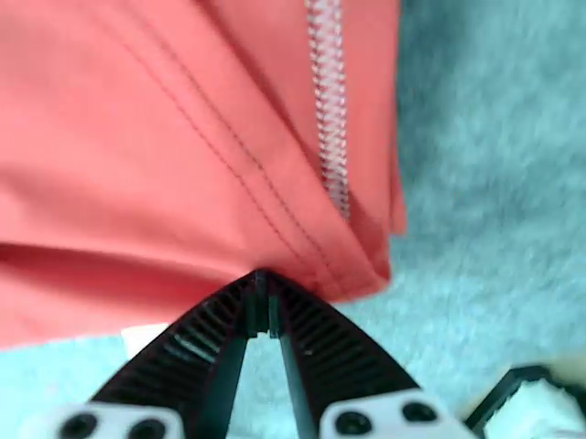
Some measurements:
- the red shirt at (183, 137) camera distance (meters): 0.117
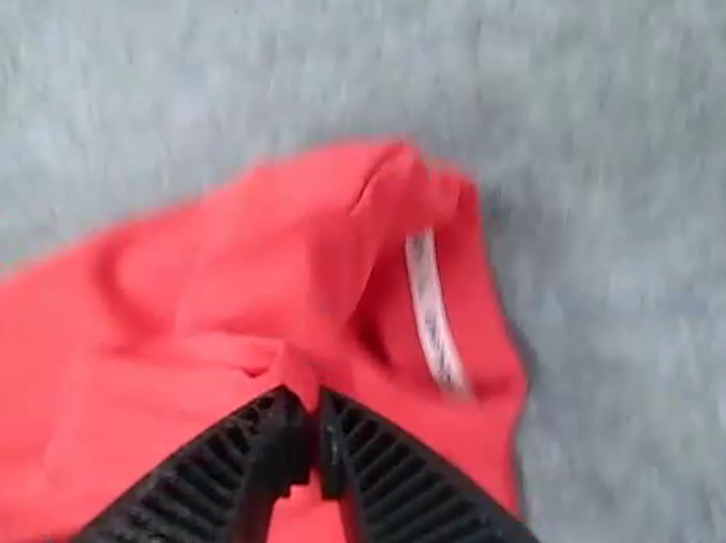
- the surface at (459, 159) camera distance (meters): 0.247
